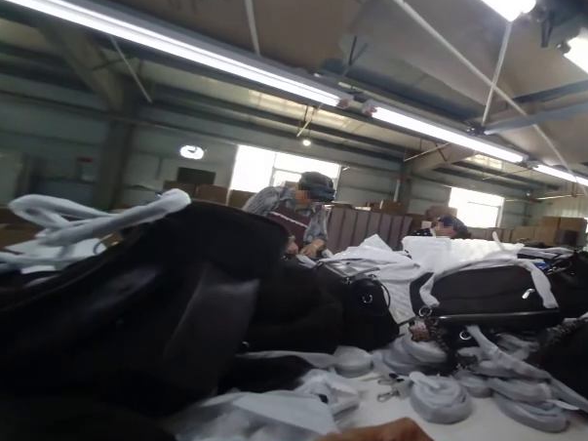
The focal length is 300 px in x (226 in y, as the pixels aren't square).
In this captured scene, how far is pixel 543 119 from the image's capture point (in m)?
1.18

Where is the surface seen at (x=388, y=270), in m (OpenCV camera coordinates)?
(0.220, 0.160, 0.706)

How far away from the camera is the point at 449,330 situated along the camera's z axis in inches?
22.37

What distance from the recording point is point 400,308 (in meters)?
0.80

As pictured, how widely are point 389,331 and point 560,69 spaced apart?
1.21m

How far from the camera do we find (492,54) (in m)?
0.82

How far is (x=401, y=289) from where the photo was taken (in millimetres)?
851

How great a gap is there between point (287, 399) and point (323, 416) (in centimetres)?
5.3

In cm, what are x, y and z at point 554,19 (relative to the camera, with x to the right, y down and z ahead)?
(56.2, -61.0, 53.0)

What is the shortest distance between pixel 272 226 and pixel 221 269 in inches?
4.80

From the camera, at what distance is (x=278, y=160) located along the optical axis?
6723mm

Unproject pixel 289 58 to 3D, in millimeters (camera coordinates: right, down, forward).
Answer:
(-10, -813, 1231)

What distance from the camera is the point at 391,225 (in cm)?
491.9

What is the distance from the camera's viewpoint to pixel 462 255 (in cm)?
92.5

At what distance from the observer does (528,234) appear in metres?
5.22
